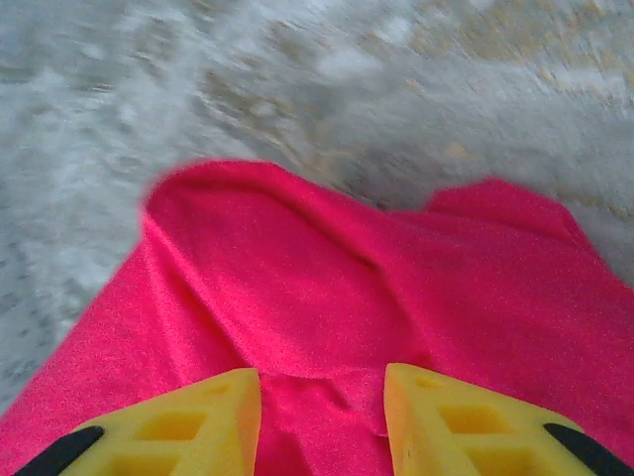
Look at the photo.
sideways move to the t-shirt near <396, 288>: right: 3.2 cm
the t-shirt near <396, 288> distance from lens: 16.3 cm
